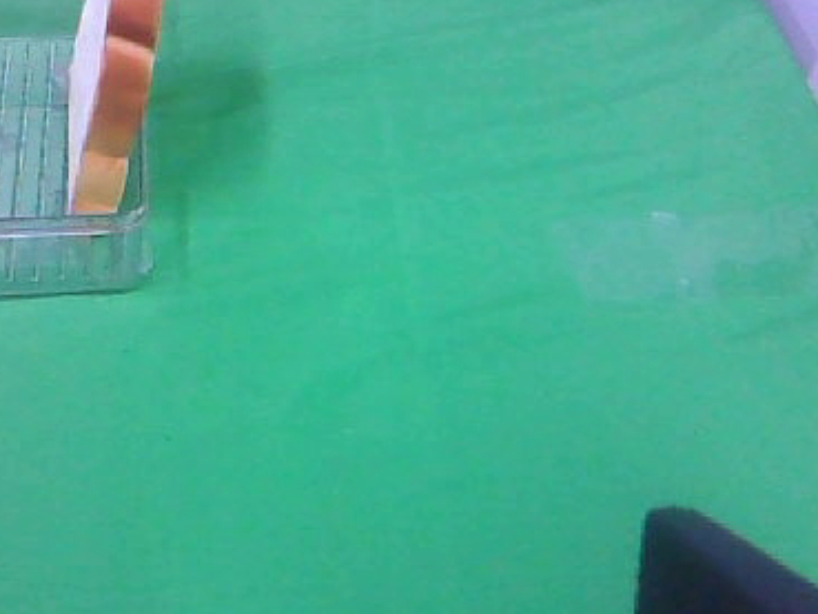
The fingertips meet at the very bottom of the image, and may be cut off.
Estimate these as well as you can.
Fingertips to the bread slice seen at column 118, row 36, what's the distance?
Approx. 12.4 inches.

